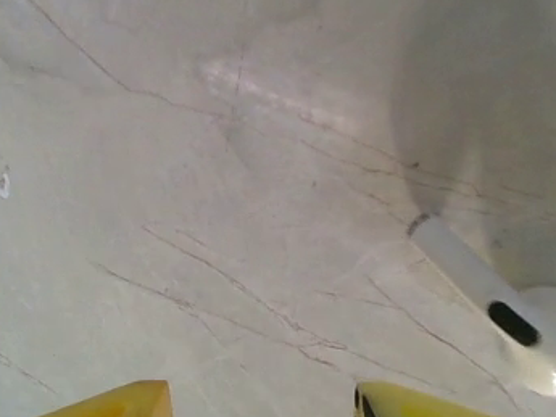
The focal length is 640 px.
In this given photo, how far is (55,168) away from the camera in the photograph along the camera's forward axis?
14.1cm

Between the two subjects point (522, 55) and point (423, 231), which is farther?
point (423, 231)

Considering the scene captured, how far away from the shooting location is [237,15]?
101mm

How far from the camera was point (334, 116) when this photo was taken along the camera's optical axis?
10.2 centimetres

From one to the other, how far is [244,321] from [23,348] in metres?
0.088

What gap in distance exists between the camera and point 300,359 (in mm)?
133

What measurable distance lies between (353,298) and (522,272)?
1.22 inches

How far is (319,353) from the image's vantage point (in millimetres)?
129

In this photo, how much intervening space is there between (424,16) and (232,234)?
57 mm

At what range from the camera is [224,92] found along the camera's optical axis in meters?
0.109

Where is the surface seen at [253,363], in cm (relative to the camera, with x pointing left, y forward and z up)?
(0.5, 14.0, -3.4)

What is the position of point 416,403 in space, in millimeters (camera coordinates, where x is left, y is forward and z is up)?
(-18, 83, -25)

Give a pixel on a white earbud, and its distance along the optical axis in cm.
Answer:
(534, 332), 9.3 cm

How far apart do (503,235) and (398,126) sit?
0.076ft

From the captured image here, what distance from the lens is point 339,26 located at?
9.4 cm

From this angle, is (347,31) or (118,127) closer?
(347,31)

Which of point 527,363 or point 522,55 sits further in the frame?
point 527,363

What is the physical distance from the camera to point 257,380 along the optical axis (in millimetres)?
143
